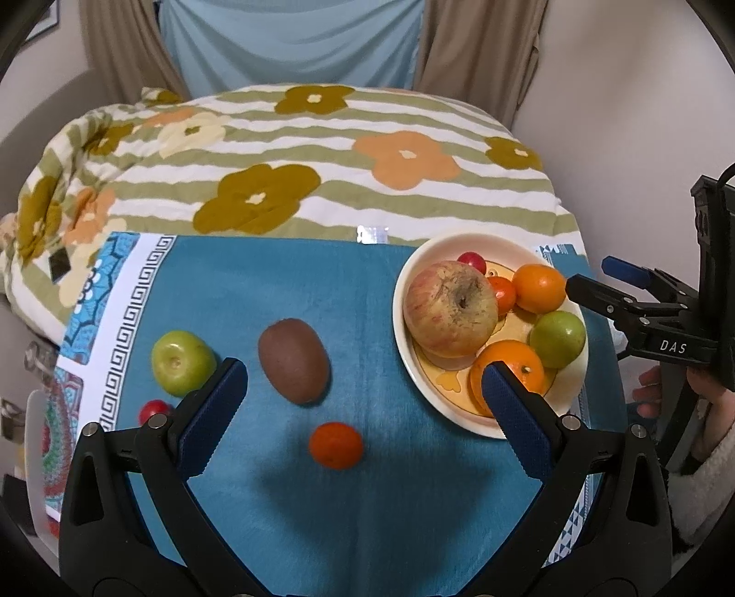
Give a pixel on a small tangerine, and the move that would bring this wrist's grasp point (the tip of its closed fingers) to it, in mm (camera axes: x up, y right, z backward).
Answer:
(335,446), offset (-72, -19, -30)

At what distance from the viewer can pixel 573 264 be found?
30.0 cm

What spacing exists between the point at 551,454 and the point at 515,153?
969mm

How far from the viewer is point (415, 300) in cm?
19.1

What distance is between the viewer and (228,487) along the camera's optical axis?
0.511 ft

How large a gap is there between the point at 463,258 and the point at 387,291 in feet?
0.26

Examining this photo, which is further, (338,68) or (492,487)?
(338,68)

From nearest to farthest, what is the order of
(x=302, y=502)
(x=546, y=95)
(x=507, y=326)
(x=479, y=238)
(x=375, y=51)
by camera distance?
(x=302, y=502), (x=507, y=326), (x=479, y=238), (x=546, y=95), (x=375, y=51)

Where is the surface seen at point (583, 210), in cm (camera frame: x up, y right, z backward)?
(24.8, 75.9, -74.5)

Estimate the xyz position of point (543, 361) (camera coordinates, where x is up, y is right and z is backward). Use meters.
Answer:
(-0.071, 0.159, -0.209)

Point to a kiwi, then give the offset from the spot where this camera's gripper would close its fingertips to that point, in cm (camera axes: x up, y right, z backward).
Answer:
(293,360), offset (-2.0, -5.0, -5.7)

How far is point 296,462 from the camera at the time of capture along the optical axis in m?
0.18

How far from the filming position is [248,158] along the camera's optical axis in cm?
66.6

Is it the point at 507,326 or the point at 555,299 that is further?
the point at 507,326

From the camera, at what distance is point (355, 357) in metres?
0.23

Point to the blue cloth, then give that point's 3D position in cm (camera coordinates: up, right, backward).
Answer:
(367,284), at (-0.3, 0.3, -26.8)

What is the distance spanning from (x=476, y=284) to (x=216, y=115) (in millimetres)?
1034

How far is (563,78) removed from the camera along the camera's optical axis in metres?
0.67

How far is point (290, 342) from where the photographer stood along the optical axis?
194mm

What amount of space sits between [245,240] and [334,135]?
581 mm
